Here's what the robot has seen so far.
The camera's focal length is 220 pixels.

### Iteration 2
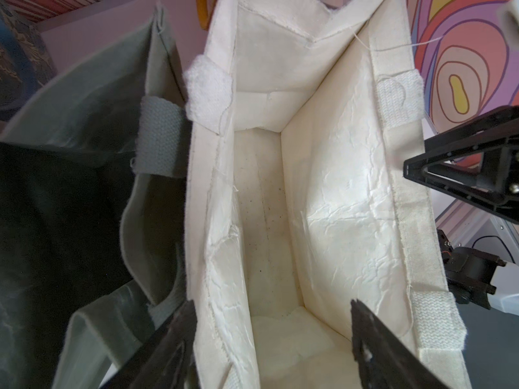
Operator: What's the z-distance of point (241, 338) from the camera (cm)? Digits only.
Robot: 15.7
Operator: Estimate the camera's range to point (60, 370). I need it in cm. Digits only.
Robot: 11.6
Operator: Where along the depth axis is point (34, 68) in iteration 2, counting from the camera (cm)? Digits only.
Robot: 34.4
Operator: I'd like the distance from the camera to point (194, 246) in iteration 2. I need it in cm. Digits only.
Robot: 12.4

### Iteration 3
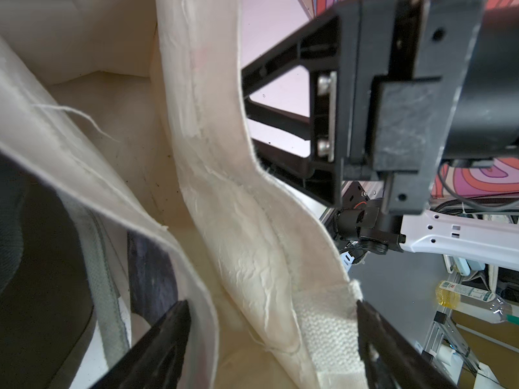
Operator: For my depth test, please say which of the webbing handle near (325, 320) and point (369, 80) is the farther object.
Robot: webbing handle near (325, 320)
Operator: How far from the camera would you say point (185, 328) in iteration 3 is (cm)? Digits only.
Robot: 9.4
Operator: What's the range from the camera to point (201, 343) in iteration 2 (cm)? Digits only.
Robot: 12.1
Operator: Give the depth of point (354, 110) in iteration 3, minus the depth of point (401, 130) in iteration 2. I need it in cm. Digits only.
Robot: -11.8
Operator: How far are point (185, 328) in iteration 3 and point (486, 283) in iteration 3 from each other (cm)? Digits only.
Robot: 97.0
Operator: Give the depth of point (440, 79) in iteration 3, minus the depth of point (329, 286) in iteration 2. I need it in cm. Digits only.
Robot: -22.8
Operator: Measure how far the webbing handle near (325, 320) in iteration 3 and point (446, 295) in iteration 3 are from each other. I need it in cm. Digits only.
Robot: 77.1
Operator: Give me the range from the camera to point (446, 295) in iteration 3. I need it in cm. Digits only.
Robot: 61.5
